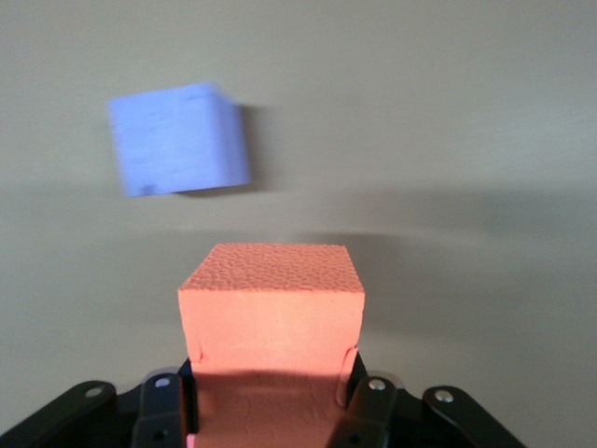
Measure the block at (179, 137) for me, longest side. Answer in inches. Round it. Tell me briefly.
Looks like 3 inches.
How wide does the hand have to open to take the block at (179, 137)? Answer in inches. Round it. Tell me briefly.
It measures about 2 inches.
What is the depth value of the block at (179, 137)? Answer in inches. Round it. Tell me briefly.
8 inches or so.
